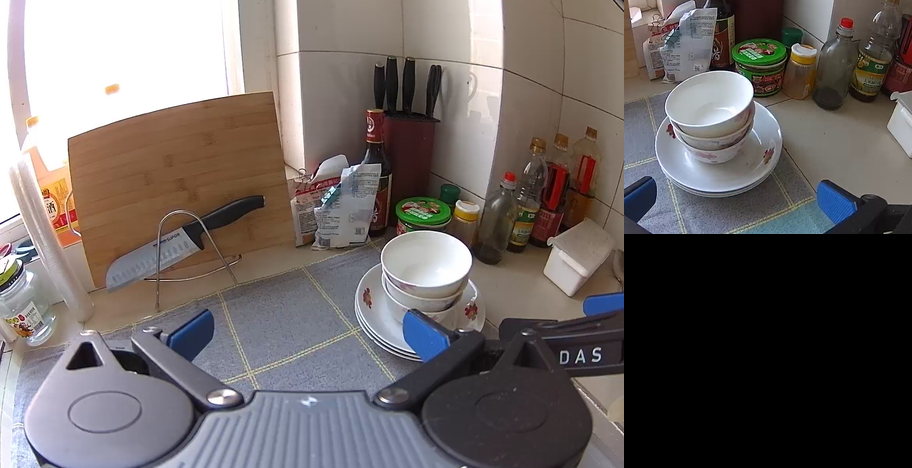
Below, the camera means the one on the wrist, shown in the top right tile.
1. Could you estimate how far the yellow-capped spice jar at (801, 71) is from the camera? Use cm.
Somewhere near 45.2 cm.
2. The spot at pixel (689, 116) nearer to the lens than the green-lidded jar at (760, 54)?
yes
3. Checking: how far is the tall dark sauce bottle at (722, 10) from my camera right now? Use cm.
44.2 cm or so.
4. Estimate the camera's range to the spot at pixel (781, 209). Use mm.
Somewhere near 318 mm.
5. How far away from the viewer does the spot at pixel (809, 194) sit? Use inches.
13.3 in, roughly.
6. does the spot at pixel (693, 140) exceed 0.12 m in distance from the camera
yes
